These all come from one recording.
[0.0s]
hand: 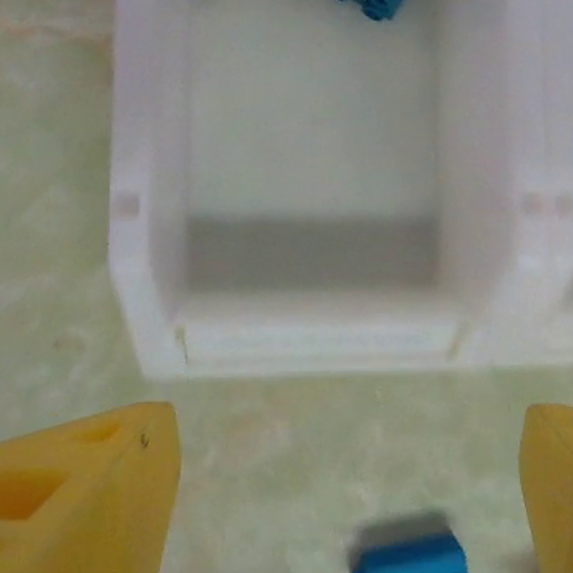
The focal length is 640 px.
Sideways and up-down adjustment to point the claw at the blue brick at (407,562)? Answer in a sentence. You'd go 0.9 inches to the right and 6.3 inches down.
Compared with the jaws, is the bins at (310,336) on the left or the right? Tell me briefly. Left.
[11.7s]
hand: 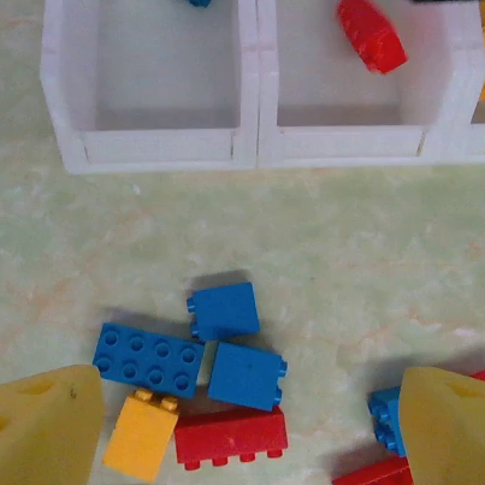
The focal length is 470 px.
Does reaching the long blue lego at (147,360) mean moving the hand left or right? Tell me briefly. Should be left.
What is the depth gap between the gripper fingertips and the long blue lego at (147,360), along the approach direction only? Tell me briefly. 5.4 inches or so.
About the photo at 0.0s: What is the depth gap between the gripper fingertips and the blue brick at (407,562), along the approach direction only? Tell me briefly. 2.8 inches along the approach axis.
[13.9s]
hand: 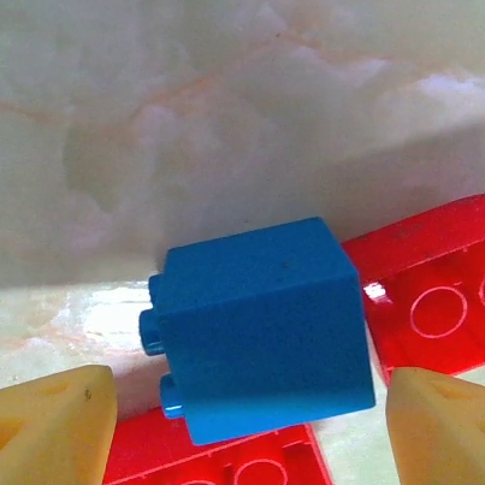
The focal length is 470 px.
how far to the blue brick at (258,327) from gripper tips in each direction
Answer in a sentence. It needs 0.1 inches to the right, 0.4 inches up and 0.1 inches back.
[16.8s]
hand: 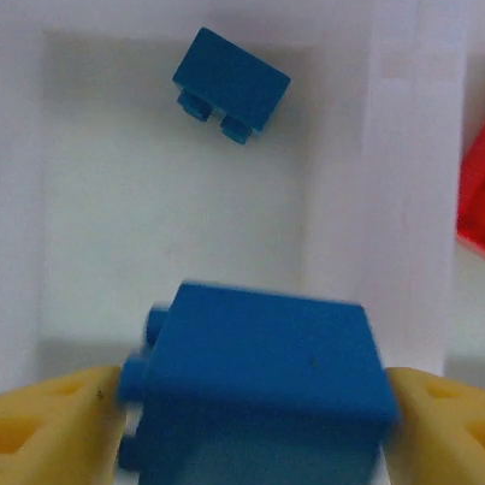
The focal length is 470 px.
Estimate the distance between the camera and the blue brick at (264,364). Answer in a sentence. The camera is 2.9 inches from the blue brick at (264,364).
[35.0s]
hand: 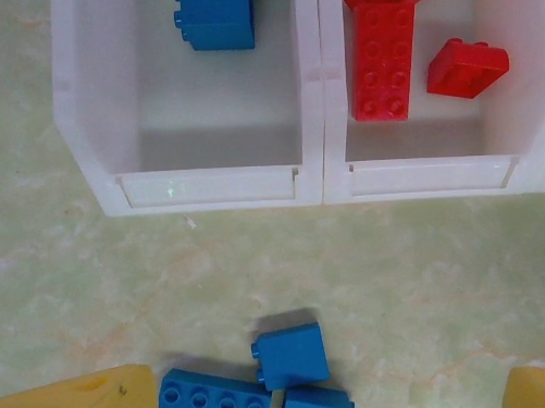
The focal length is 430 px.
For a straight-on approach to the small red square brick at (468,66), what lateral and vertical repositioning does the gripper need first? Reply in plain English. 3.0 inches to the right and 1.4 inches up, then it's aligned.
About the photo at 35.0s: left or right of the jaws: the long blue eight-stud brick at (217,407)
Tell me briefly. left
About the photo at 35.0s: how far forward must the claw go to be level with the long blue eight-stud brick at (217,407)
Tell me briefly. About 3.7 inches along the axis.
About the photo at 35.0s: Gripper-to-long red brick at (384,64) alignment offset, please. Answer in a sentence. Adjust 1.2 inches to the right and 1.3 inches up.
